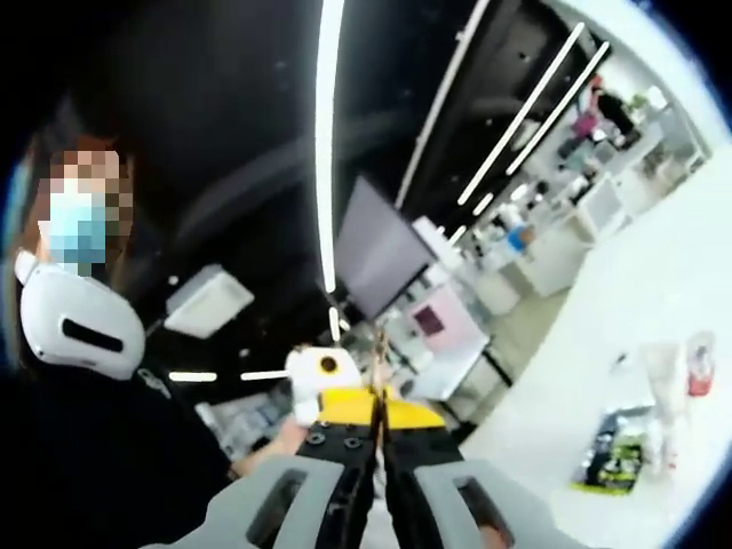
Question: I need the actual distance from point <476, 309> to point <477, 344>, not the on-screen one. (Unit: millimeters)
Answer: About 3420 mm.

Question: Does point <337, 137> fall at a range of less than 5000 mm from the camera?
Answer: Yes.

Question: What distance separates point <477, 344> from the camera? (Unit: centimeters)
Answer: About 73.3 cm.

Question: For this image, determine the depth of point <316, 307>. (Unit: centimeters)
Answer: About 482.1 cm.

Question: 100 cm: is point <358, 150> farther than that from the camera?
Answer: Yes.

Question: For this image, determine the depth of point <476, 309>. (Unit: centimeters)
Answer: About 388.2 cm.

